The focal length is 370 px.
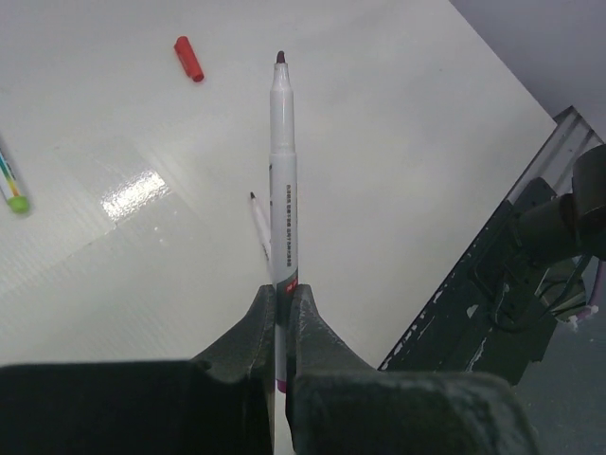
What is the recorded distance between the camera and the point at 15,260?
230 millimetres

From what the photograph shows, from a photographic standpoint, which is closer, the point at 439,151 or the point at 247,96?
the point at 247,96

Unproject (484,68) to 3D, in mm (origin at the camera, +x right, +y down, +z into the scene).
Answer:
(253, -232, 523)

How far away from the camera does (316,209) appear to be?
329mm

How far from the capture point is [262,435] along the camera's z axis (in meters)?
0.069

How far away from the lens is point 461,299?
1.169 ft

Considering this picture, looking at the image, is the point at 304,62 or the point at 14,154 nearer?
the point at 14,154

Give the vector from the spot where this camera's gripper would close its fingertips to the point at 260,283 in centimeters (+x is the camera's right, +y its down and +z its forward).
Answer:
(-2.8, 1.6, 13.7)

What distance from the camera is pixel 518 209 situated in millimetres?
427

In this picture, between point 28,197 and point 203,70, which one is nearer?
point 28,197

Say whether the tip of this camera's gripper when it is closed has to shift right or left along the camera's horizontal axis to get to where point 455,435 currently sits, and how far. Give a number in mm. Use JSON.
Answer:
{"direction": "right", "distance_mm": 21}

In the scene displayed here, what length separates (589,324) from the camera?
417 millimetres

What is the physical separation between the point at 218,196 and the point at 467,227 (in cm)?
26.5

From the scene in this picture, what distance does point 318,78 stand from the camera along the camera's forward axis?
1.268 feet

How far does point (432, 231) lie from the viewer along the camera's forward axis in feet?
1.228

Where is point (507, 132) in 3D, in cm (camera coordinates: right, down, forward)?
(26.9, -13.2, 49.0)

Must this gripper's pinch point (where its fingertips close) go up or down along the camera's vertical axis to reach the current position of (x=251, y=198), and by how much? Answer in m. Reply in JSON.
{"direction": "up", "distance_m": 0.052}

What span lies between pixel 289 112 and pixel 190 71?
0.785 ft

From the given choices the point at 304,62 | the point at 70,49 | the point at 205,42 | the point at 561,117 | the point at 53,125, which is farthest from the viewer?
the point at 561,117

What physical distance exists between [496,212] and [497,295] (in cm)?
10.7

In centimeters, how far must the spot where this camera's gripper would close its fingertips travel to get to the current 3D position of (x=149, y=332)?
14.4

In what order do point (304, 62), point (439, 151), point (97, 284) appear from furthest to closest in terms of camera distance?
point (439, 151)
point (304, 62)
point (97, 284)

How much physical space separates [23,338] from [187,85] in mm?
228

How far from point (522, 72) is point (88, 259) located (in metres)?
0.656

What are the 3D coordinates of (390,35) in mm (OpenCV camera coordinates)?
(104, -246, 461)

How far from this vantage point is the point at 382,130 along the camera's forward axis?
39.6cm

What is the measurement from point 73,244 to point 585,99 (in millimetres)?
690
